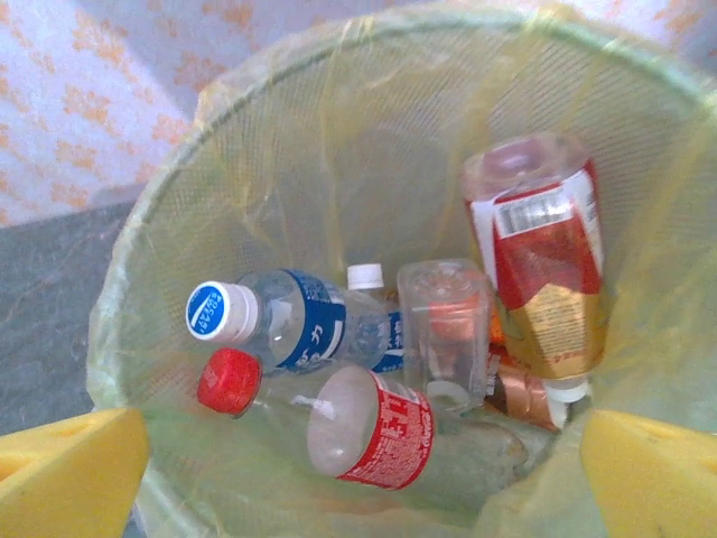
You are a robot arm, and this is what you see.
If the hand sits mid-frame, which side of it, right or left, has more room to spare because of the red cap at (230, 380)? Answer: right
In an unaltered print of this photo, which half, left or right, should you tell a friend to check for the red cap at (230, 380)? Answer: left
